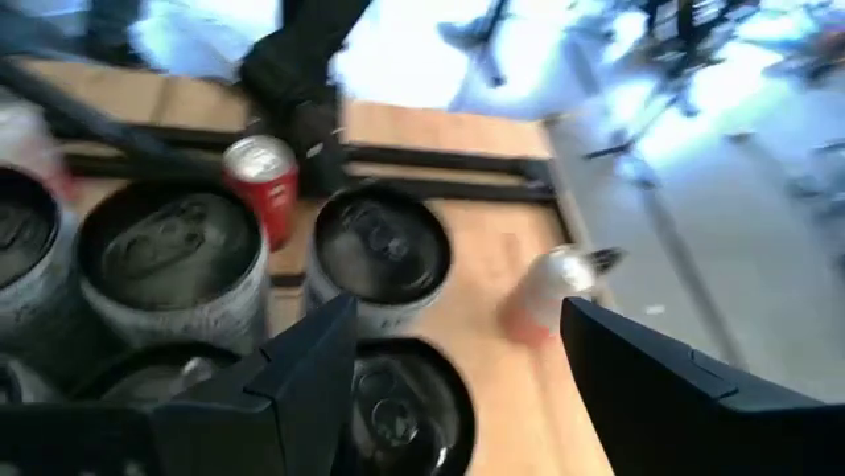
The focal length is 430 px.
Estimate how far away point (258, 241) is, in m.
0.148
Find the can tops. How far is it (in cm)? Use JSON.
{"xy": [380, 245], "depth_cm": 16.0}
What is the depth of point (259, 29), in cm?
192.8
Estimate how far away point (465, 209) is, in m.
0.597
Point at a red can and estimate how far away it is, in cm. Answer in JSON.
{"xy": [264, 179], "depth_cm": 38.2}
